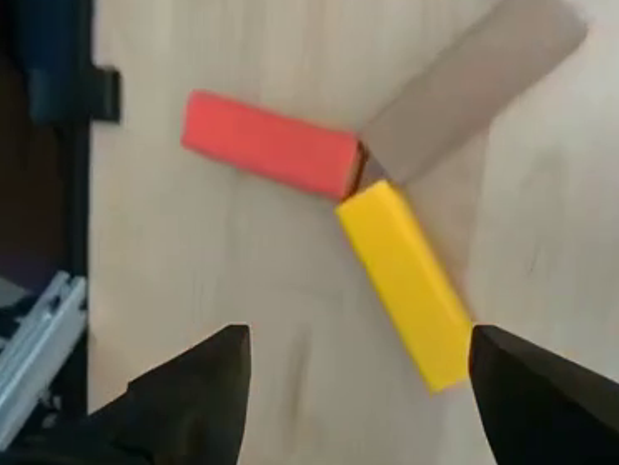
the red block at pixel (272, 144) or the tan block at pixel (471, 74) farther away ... The red block
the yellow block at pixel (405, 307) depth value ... 18.6 cm
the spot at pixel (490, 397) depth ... 9.5 cm
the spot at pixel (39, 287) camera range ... 27.7 cm
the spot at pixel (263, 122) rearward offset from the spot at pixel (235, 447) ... 11.6 cm
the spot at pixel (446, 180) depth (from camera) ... 19.0 cm
